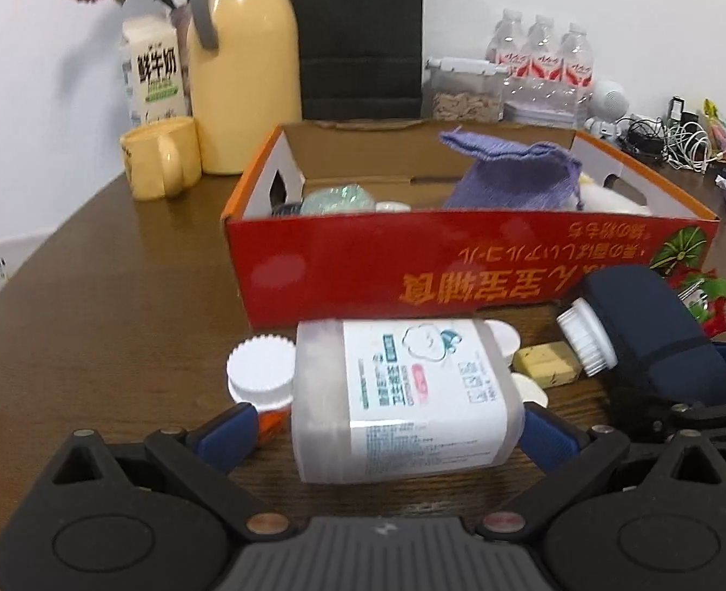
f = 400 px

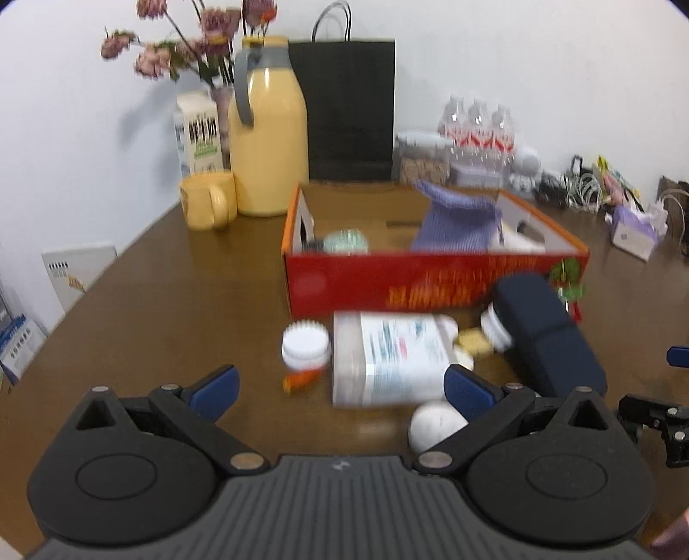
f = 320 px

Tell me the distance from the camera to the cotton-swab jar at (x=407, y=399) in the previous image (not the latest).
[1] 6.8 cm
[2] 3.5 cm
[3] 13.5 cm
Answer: [3]
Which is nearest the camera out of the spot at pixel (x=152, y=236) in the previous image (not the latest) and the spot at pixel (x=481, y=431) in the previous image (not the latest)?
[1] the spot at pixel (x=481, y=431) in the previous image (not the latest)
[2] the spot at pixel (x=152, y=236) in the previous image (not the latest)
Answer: [1]
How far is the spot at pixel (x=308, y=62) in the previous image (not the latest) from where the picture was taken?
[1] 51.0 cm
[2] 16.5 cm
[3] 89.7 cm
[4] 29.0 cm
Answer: [1]
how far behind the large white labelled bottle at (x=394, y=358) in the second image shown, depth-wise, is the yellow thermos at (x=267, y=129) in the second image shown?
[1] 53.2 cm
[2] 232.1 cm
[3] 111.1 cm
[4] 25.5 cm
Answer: [4]
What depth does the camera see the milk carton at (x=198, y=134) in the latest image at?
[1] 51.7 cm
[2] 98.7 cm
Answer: [1]
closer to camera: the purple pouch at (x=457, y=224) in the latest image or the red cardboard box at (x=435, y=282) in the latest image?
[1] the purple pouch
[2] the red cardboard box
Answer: [2]
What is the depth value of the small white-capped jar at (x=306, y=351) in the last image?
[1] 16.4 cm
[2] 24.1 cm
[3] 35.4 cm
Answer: [2]
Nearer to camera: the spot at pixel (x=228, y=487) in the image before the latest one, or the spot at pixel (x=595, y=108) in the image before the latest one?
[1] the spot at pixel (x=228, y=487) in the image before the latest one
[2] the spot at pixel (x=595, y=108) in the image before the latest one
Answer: [1]
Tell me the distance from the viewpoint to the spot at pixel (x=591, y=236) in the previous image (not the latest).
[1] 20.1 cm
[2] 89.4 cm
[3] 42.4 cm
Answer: [1]
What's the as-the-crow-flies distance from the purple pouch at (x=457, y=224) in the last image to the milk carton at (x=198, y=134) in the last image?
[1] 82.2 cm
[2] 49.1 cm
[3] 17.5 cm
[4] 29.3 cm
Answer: [2]
